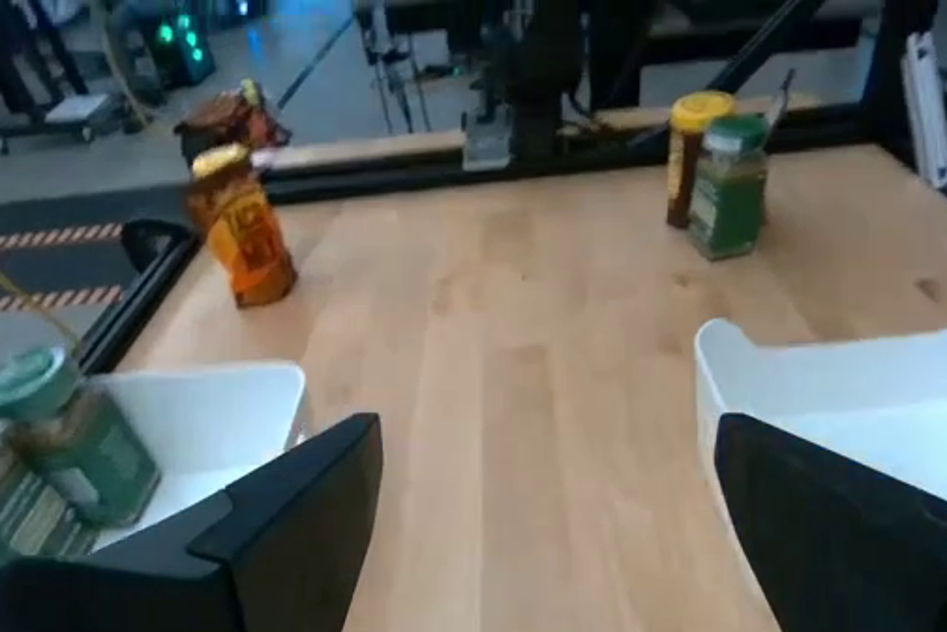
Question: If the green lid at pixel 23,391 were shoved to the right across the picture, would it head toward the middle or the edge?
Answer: the middle

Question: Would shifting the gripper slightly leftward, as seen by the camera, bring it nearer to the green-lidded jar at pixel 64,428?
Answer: yes

